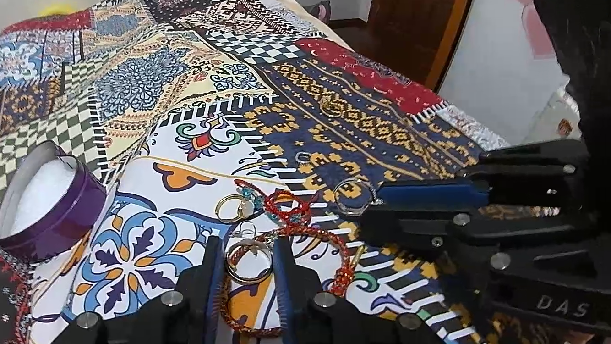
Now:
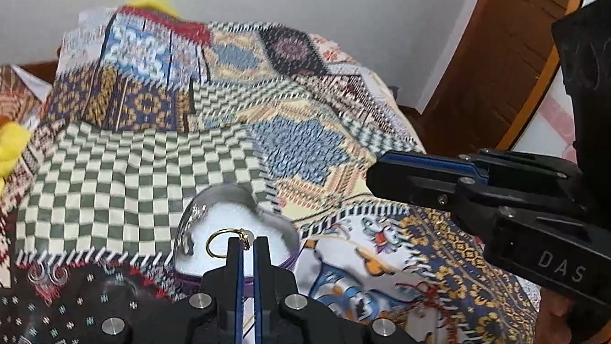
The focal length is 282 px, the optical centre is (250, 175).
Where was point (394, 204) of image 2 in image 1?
[240, 95]
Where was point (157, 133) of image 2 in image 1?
[24, 126]
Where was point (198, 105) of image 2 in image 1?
[68, 85]
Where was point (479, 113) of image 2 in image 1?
[424, 2]
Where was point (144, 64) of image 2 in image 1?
[19, 70]
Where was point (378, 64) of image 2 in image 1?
out of view
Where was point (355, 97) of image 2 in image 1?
[245, 14]
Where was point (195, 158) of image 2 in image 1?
[39, 133]
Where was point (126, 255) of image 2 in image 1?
out of view
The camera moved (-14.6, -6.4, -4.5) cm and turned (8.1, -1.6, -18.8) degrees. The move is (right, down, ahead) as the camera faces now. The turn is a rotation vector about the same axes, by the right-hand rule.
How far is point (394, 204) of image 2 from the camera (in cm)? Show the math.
Match in image 1: (240, 95)
Lens distortion: too large to triangulate
Depth by eye ~ 28.8 cm
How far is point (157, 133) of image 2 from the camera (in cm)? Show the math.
Match in image 1: (24, 126)
Lens distortion: too large to triangulate
Depth by eye ~ 35.1 cm
